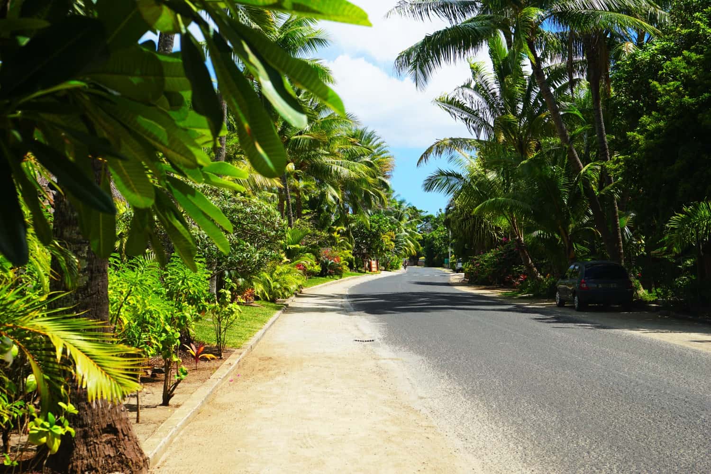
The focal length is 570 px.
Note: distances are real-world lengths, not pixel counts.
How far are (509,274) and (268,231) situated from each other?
21819 mm

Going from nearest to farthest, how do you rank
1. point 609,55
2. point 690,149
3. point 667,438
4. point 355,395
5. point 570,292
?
1. point 667,438
2. point 355,395
3. point 690,149
4. point 570,292
5. point 609,55

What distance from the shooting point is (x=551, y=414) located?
5.85 m

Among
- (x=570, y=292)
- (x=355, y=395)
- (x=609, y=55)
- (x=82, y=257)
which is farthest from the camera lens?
(x=609, y=55)

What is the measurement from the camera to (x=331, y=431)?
525cm

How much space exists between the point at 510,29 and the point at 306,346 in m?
15.4

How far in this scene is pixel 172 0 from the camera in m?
1.37

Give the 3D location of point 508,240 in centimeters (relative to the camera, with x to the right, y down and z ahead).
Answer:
(934, 19, 3469)

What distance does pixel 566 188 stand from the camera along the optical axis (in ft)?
68.4

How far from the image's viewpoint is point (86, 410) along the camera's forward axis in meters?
3.80

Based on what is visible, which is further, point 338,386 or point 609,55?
point 609,55

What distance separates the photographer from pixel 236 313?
882cm

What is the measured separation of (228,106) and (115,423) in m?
3.25

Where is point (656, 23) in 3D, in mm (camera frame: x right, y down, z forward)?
(11155, -7890, 21078)

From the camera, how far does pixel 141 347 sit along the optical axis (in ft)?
18.2

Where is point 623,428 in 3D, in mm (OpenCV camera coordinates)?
(2505, 1795, 5328)

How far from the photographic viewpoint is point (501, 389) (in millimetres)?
6992

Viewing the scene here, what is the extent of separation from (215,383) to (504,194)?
65.4 feet

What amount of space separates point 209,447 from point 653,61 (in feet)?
55.2

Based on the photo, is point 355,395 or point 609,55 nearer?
point 355,395

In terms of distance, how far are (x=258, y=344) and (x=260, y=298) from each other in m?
8.22

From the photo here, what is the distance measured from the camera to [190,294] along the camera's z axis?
23.5ft
